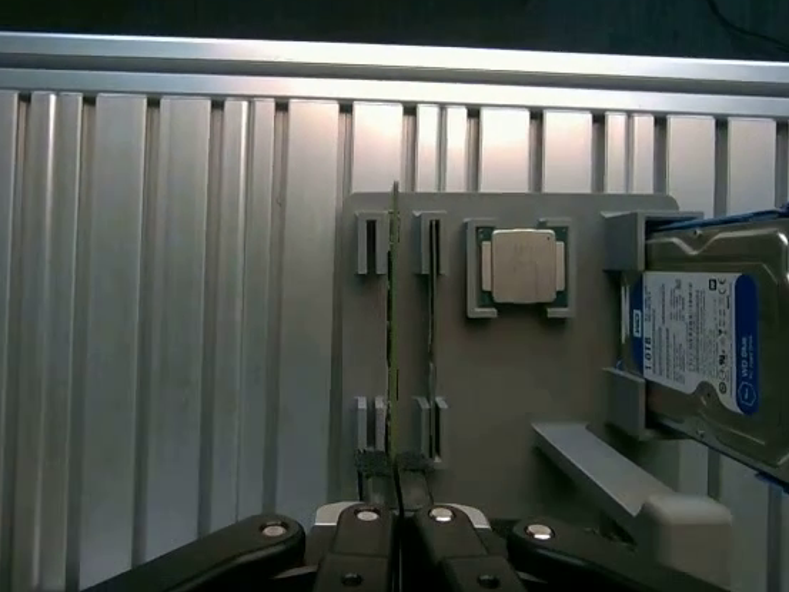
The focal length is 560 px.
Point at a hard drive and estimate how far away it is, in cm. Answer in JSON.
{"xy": [722, 337], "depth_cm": 24.5}
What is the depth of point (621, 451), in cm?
34.1
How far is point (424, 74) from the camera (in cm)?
35.2
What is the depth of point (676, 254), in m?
0.279
